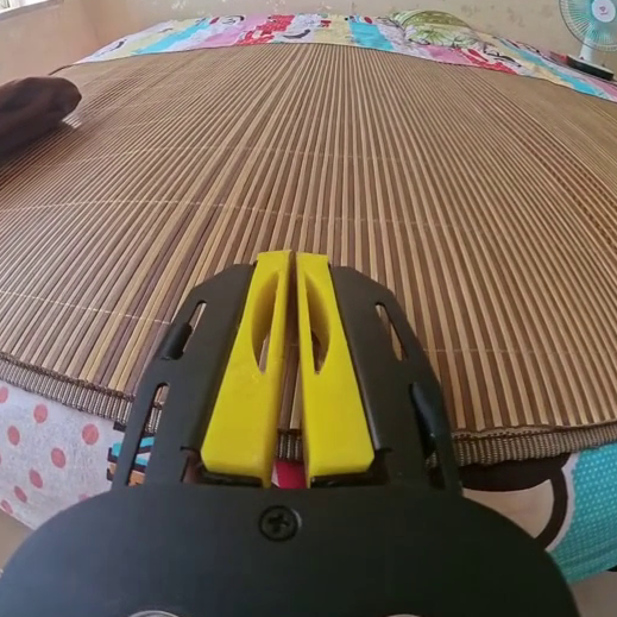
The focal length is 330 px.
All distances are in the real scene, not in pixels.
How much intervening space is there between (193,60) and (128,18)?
143.9cm

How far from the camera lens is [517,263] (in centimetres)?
26.0

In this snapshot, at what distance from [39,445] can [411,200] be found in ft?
1.18

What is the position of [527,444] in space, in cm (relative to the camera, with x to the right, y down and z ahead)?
(12.7, 8.2, 16.5)

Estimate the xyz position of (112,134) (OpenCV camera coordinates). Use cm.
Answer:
(-31.3, -26.8, 42.9)

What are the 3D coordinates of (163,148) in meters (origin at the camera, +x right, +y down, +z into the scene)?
(-0.190, -0.205, 0.378)

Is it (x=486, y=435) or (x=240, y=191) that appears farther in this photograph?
(x=240, y=191)

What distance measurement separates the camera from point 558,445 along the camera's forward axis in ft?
0.53

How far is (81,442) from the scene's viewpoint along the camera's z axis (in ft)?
0.54

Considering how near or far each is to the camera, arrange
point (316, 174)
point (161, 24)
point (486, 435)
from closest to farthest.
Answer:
point (486, 435)
point (316, 174)
point (161, 24)

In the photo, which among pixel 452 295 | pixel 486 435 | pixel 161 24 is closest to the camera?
pixel 486 435

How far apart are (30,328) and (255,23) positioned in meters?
1.63

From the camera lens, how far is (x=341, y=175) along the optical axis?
336 millimetres

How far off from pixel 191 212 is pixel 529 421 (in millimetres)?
309

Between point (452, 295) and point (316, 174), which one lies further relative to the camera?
point (316, 174)

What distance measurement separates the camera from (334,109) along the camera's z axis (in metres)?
0.46

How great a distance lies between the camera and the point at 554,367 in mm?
195

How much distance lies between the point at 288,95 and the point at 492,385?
1.764ft

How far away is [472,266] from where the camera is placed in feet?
0.83

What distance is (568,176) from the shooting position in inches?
14.59

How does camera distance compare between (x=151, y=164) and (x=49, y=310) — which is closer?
(x=49, y=310)

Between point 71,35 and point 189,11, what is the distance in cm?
71.4

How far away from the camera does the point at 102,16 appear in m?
1.31
